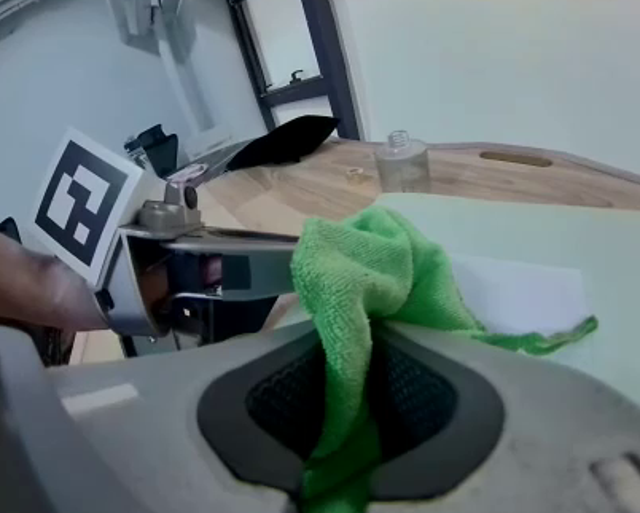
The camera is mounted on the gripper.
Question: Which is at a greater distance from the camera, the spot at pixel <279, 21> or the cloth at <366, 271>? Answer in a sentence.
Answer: Given the spot at pixel <279, 21> and the cloth at <366, 271>, the farther one from the lens is the spot at pixel <279, 21>.

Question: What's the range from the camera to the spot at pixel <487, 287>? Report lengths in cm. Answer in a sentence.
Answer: From the lens, the spot at pixel <487, 287> is about 11.5 centimeters away.

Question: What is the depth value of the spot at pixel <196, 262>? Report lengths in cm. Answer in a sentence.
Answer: The distance between the lens and the spot at pixel <196, 262> is 13.5 centimeters.

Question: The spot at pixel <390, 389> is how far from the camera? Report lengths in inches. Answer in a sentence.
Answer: The distance from the camera to the spot at pixel <390, 389> is 3.4 inches.

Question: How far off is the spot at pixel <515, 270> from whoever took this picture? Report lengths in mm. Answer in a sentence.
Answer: From the lens, the spot at pixel <515, 270> is about 114 millimeters away.

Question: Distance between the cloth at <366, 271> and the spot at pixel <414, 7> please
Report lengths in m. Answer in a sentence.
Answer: The distance separating the cloth at <366, 271> and the spot at pixel <414, 7> is roughly 0.923 meters.

